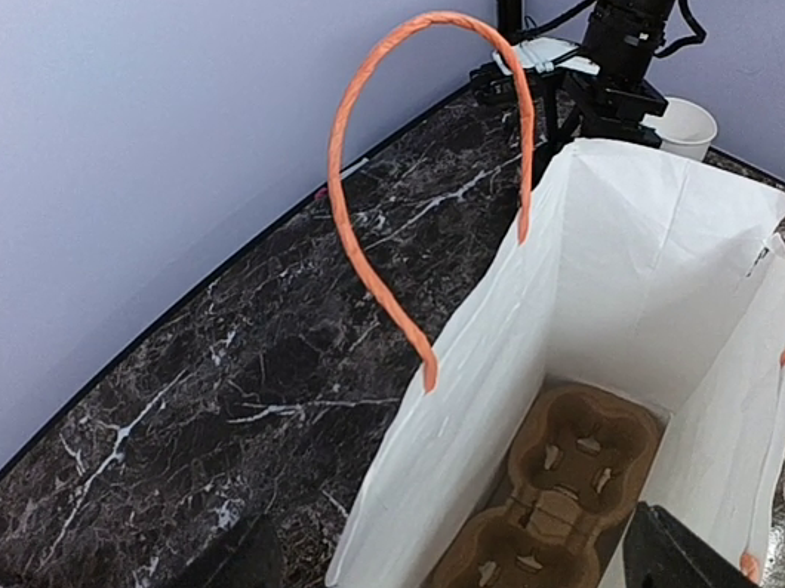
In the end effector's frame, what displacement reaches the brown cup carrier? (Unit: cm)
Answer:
The displacement from the fingertips to the brown cup carrier in the end-effector frame is 6 cm to the right, 25 cm down and 16 cm forward.
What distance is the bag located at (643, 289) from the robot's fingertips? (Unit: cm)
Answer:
The gap from the gripper tips to the bag is around 21 cm.
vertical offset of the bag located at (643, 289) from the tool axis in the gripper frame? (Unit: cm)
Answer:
The up/down move of the end effector in its own frame that lines it up with the bag located at (643, 289) is 3 cm down.
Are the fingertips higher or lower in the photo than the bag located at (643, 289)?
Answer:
In the photo, the fingertips appear lower than the bag located at (643, 289).
